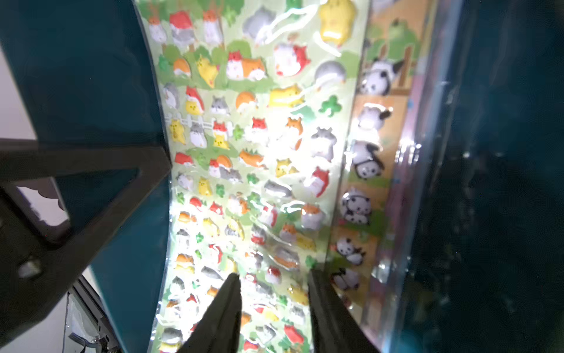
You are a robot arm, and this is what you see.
front-most of the point at (404, 58), the point at (327, 173) = the point at (404, 58)
the point at (352, 156) depth estimate = 3.2 in
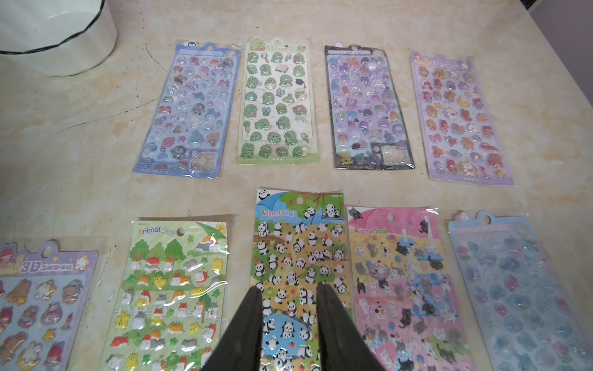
front-most of the point at (76, 94), the point at (462, 260) = the point at (462, 260)
the point at (467, 195) depth estimate = 9.4 in
